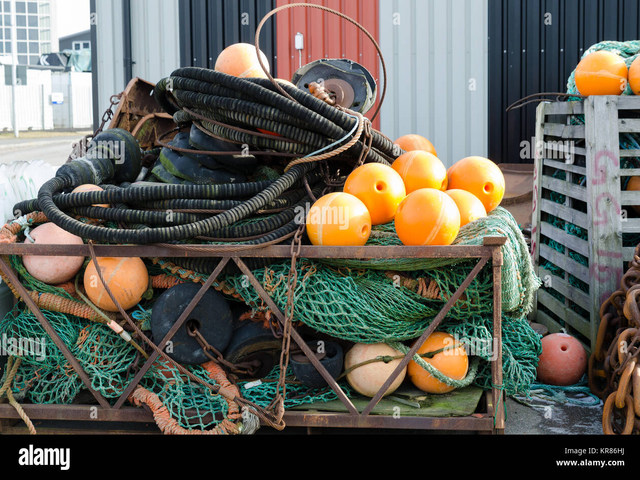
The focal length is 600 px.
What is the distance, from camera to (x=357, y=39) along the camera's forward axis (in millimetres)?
7280

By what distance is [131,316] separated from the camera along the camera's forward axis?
3.50 meters

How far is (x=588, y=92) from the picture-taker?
178 inches

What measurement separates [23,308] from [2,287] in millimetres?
172

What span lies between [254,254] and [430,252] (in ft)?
3.06

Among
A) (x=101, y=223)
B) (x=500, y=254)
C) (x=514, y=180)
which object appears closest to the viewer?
(x=500, y=254)

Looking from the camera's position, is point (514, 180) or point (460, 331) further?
point (514, 180)

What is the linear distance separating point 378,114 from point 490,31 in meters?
1.62

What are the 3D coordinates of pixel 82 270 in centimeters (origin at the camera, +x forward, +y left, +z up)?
(359, 143, -18)

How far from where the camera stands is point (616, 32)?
6976 mm

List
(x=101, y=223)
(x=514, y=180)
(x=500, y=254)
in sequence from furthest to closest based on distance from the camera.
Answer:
(x=514, y=180) > (x=101, y=223) > (x=500, y=254)

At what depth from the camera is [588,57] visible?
4561 mm

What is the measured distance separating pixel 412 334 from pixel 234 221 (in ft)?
3.78

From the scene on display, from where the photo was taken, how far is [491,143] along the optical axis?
7.23 metres

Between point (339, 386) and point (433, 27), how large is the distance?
17.2 ft

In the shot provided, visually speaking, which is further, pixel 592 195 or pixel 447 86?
pixel 447 86

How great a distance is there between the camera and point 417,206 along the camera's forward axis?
3.14 meters

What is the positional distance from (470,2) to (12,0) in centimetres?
4802

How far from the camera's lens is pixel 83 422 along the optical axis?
11.3ft

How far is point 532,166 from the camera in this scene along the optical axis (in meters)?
6.86

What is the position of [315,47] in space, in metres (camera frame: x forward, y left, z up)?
(7.37, 0.05, 2.39)

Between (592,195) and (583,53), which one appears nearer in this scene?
(592,195)

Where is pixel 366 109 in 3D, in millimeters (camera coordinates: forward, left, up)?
(4273, -332, 939)
